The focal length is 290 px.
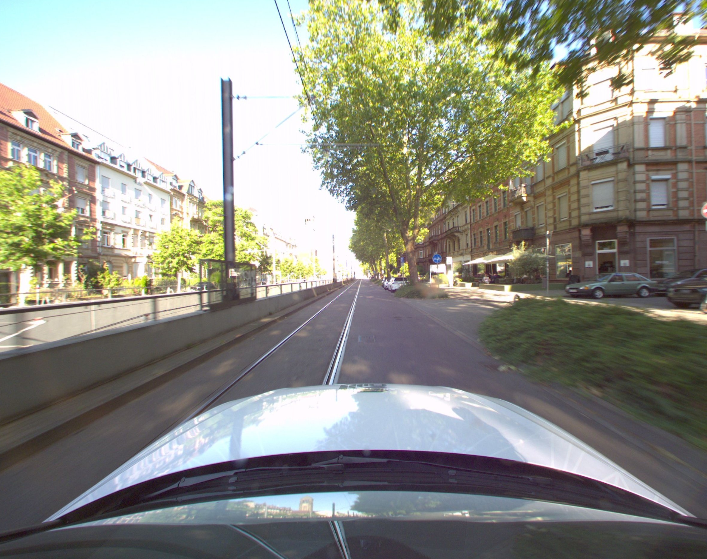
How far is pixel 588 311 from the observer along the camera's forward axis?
502 cm

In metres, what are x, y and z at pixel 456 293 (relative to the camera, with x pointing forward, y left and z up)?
(19.79, -7.10, -0.96)

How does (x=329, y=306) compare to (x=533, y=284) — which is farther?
(x=533, y=284)

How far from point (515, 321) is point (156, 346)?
21.2ft

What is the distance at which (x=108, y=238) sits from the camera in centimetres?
3549

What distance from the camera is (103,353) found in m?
4.03

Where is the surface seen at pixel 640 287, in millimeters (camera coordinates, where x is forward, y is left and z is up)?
(14620, -14815, -422)

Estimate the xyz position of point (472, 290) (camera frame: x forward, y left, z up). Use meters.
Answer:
(21.76, -9.09, -0.82)

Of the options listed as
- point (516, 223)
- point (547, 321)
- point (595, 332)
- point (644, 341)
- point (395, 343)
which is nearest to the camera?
point (644, 341)

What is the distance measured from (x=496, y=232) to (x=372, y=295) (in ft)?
70.0

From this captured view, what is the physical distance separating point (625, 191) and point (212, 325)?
80.4ft

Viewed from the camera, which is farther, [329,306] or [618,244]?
[618,244]

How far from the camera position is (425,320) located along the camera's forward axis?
9917 mm

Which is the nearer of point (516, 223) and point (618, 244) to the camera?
point (618, 244)

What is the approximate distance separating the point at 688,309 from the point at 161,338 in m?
15.0

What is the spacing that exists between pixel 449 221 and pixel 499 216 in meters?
18.6

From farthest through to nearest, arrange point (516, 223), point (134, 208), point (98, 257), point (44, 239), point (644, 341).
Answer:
point (134, 208) > point (98, 257) > point (516, 223) > point (44, 239) > point (644, 341)

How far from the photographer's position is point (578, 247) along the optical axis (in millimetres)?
21004

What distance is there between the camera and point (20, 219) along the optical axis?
1763 centimetres

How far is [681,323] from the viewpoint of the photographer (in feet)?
12.5

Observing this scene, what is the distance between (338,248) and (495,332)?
32.8 meters

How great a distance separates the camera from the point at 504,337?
18.2 ft

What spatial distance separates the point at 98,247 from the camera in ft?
110
